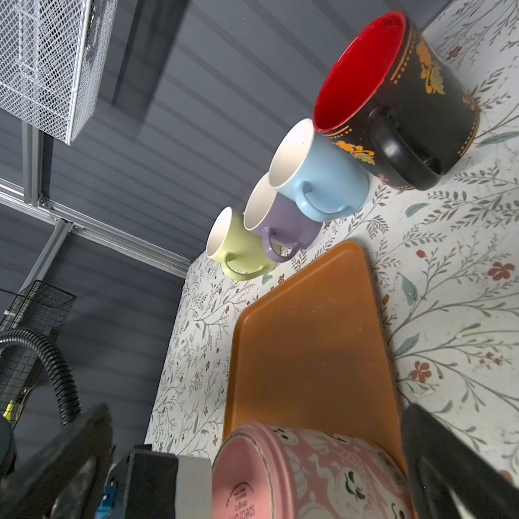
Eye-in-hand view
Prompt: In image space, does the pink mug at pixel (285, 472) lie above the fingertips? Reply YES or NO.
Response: NO.

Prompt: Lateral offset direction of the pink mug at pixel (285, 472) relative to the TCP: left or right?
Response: Right.

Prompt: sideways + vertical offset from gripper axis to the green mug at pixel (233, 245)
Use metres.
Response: Left 0.03 m, then down 0.10 m.

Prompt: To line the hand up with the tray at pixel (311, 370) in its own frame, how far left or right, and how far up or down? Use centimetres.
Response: Right 6 cm, then down 17 cm.

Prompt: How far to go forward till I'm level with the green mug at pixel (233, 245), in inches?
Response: 13 in.

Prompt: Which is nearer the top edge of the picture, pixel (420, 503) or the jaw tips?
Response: The jaw tips.

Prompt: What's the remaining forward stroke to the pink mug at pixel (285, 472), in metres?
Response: 0.03 m.

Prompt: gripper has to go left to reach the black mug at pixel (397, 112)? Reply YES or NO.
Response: NO.

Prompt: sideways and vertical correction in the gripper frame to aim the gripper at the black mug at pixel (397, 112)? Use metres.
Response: Right 0.12 m, then up 0.08 m.

